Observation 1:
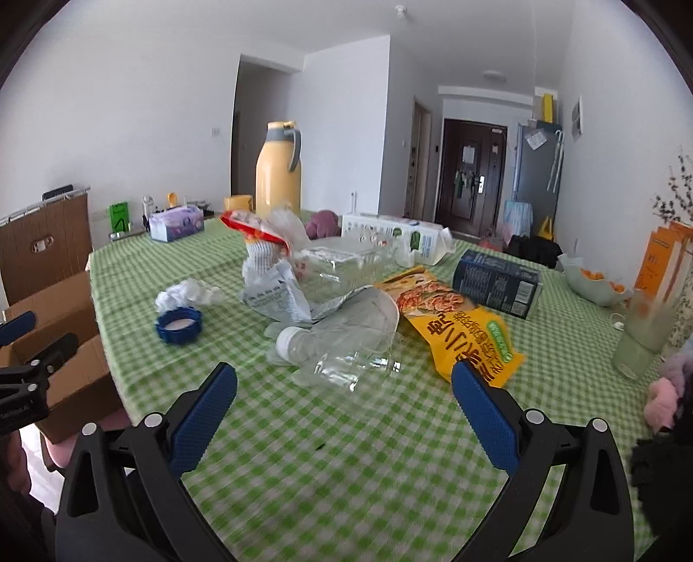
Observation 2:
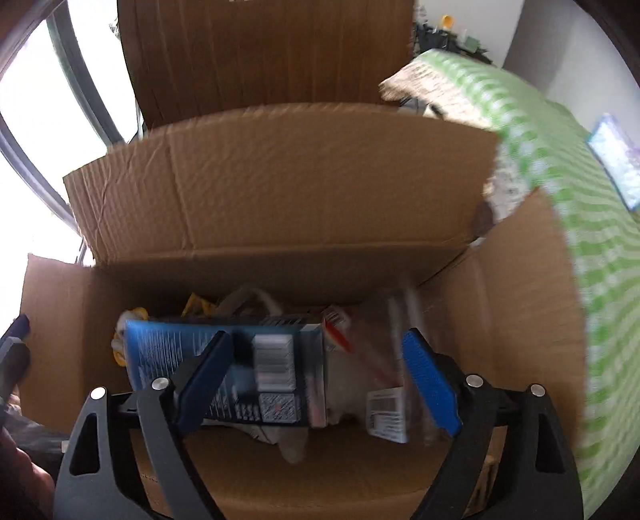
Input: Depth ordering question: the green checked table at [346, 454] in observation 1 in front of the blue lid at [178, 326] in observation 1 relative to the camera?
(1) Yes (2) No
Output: 1
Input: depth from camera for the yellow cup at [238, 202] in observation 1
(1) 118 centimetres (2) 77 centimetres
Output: 2
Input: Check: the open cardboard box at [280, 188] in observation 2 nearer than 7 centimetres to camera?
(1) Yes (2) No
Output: 2
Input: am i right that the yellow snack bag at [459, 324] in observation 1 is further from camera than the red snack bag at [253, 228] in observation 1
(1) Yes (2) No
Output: 2
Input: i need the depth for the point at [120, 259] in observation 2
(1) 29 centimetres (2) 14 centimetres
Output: 2
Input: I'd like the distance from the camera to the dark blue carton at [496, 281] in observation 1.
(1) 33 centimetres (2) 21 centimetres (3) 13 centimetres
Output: 1
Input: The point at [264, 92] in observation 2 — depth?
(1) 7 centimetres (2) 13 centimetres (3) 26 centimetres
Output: 3
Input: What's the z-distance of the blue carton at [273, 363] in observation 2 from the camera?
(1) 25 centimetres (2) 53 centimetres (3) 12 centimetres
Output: 3
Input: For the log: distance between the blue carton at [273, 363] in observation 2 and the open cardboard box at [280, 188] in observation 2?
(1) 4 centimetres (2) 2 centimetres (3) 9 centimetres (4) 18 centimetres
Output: 3
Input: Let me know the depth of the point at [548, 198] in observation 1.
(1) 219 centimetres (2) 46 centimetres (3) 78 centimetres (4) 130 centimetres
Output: 1
